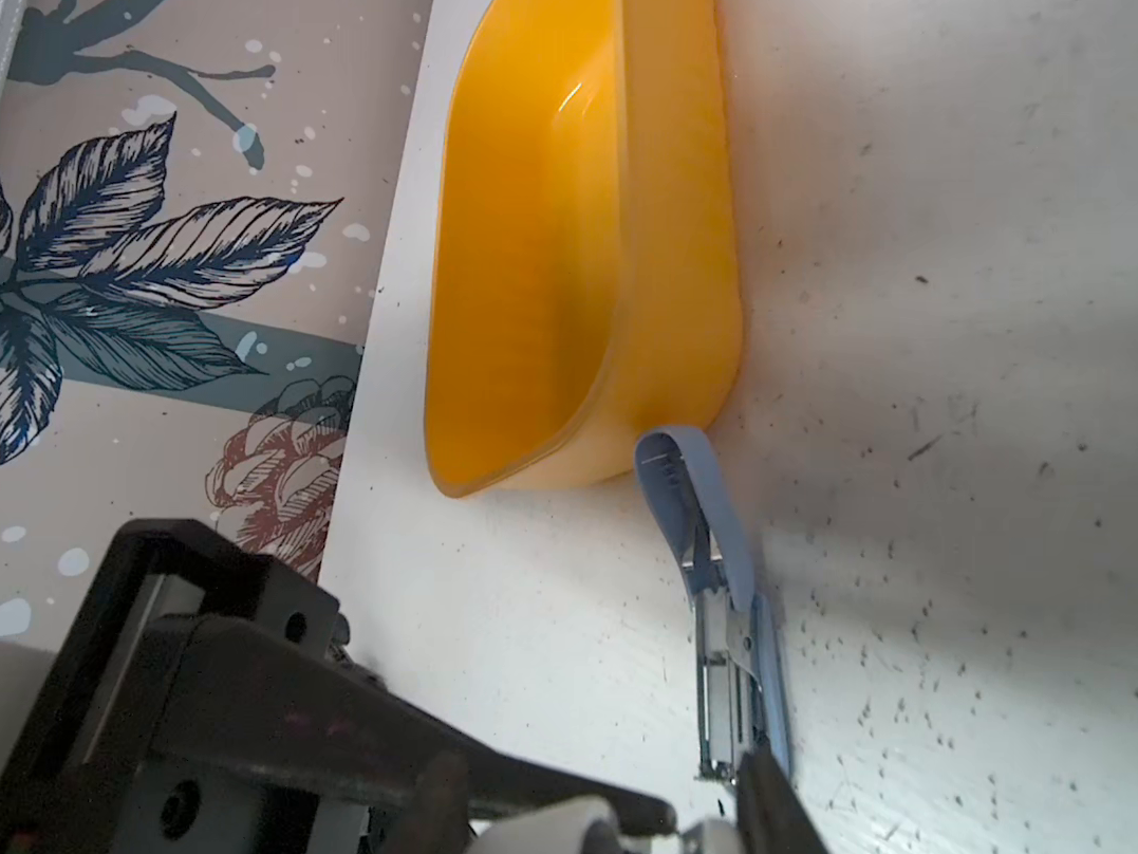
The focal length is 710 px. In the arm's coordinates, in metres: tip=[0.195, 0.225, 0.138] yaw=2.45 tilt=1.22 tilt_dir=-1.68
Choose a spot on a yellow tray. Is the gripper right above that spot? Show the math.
Yellow tray: pixel (593, 165)
Going straight down, the gripper lands at: (1061, 762)
Error right in the image ≈ -0.162 m
Error up in the image ≈ 0.265 m
Image right, in the arm's axes = (cos(yaw), sin(yaw)) = (cos(2.45), sin(2.45)) = (-0.770, 0.638)
Image up, in the arm's axes = (-sin(yaw), cos(yaw)) = (-0.638, -0.770)
Move = error right × image right + error up × image up = -0.162 × (-0.770, 0.638) + 0.265 × (-0.638, -0.770) = (-0.044, -0.307) m
Goal = tip + move = (0.195, 0.225) + (-0.044, -0.307) = (0.151, -0.082) m
Length of the move = √((-0.044)² + (-0.307)²) = 0.310 m
Lined up (within 0.02 m)? 0.310 ≥ 0.02, so no
